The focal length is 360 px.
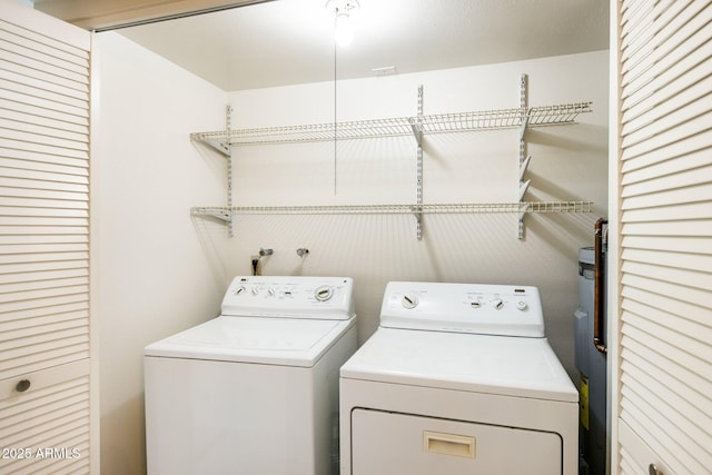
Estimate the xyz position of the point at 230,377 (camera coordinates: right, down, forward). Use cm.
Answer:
(-48, 54, 139)

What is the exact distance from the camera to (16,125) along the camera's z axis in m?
1.01

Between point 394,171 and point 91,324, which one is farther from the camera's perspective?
point 394,171

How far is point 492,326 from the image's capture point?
1.67m

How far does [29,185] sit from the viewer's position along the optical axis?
1.04m

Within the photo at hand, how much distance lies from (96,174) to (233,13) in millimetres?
856

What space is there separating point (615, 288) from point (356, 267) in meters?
1.47

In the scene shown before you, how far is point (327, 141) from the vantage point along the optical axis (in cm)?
225

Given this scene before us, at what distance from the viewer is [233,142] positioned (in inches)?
94.1

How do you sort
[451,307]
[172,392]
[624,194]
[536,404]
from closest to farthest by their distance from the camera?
[624,194] → [536,404] → [172,392] → [451,307]

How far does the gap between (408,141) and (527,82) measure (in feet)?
2.28

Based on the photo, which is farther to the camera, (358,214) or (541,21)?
(358,214)

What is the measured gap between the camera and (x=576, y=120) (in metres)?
1.88

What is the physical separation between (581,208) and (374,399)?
135cm

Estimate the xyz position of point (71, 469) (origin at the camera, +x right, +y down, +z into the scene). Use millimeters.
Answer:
(-909, 744, 1154)

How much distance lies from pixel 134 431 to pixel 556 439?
181 centimetres

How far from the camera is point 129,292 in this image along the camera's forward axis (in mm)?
1698

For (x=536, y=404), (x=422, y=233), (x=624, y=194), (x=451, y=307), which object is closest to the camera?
(x=624, y=194)

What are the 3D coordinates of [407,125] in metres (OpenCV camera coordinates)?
(0.30, -0.64, 2.06)

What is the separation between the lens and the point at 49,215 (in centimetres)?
109

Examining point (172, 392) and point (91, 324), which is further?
point (172, 392)

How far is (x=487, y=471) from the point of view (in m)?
1.12

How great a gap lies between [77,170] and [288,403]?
1066mm
